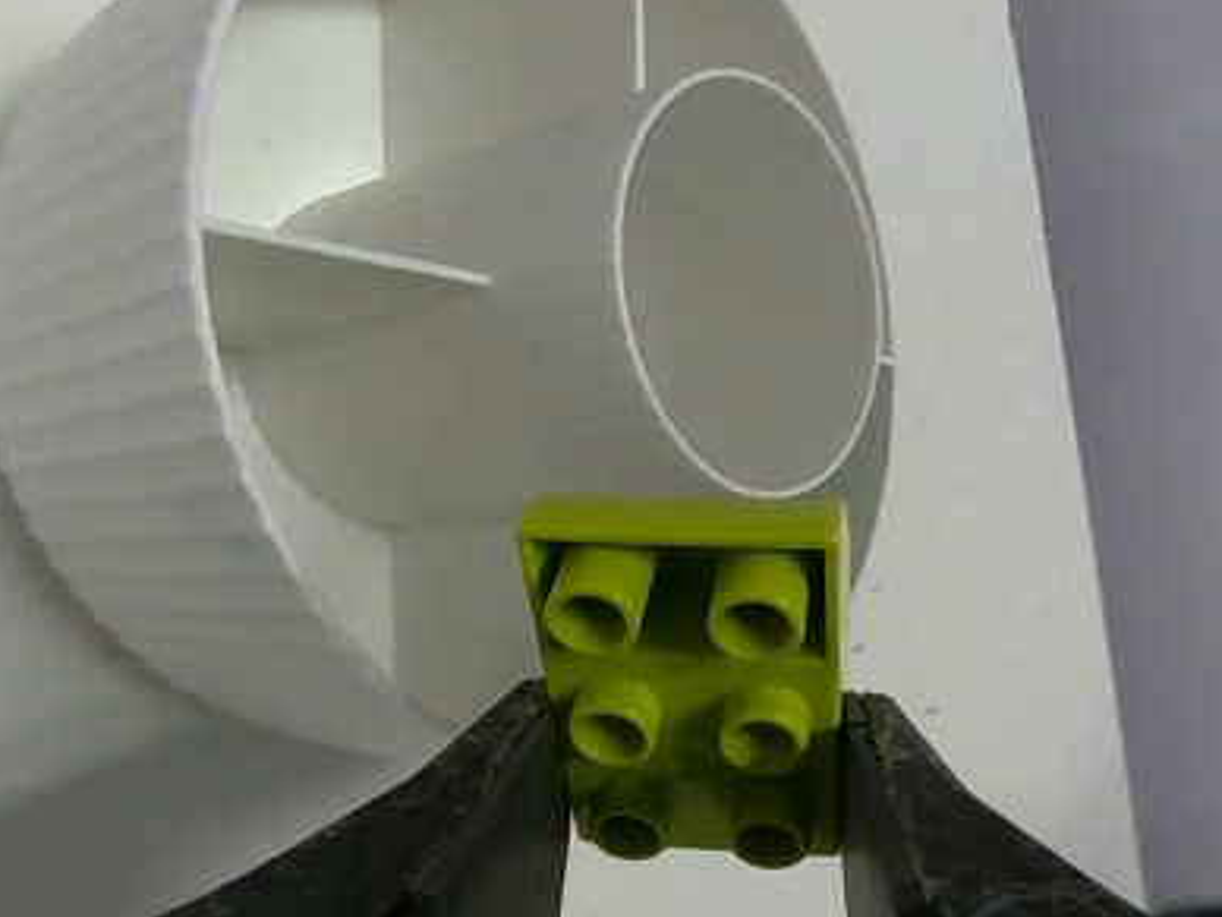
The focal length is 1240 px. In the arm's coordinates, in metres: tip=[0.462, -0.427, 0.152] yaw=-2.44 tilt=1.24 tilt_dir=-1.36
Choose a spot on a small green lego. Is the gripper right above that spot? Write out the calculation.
Small green lego: at (688, 612)
Going straight down, the gripper lands at: (275, 713)
Offset right in the picture ≈ -0.016 m (measured parallel to the ground, though from here the point appears right of the landing spot)
Offset up in the picture ≈ 0.011 m
Picture right, in the arm's axes = (cos(yaw), sin(yaw)) = (cos(-2.44), sin(-2.44)) = (-0.764, -0.645)
Picture up, in the arm's axes = (-sin(yaw), cos(yaw)) = (0.645, -0.764)
Move = offset right * picture right + offset up * picture up = -0.016 * (-0.764, -0.645) + 0.011 * (0.645, -0.764) = (0.019, 0.002) m
Goal = tip + move = (0.462, -0.427) + (0.019, 0.002) = (0.481, -0.425) m
Length of the move = sqrt(0.019^2 + 0.002^2) = 0.019 m
Lined up (within 0.02 m)? 0.019 < 0.02, so yes
